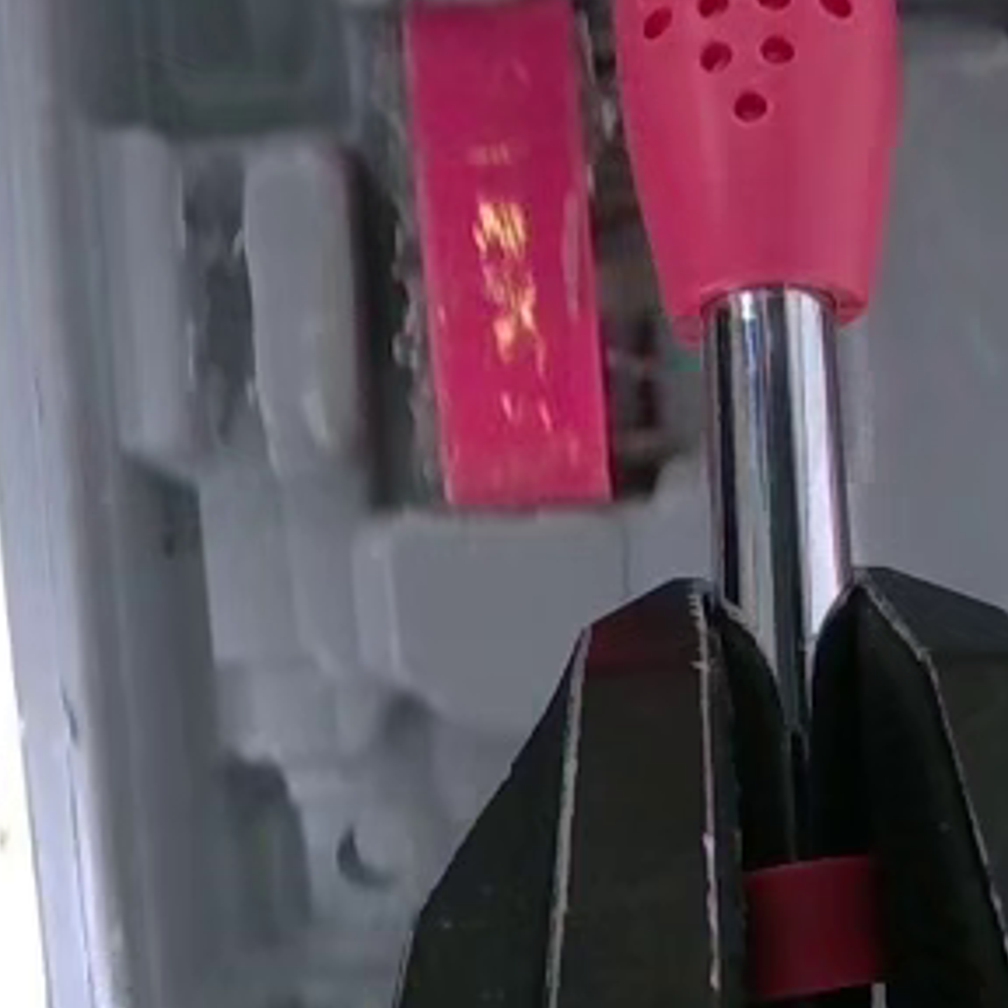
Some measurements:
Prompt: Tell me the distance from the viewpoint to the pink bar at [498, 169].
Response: 12 centimeters

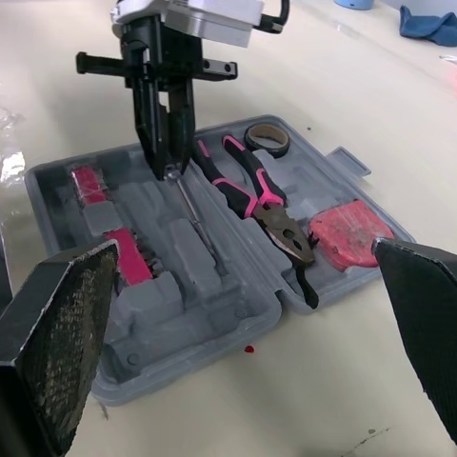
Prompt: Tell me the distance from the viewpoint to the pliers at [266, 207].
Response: 30 centimeters

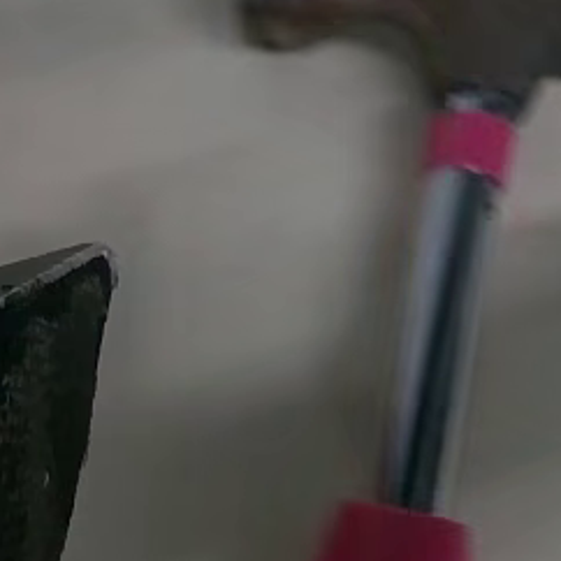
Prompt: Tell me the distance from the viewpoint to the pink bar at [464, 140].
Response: 12 centimeters

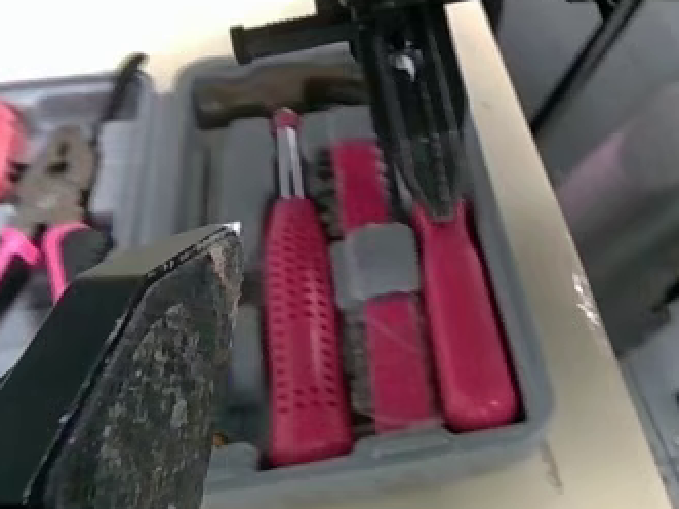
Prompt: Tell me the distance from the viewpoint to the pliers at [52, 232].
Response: 27 centimeters

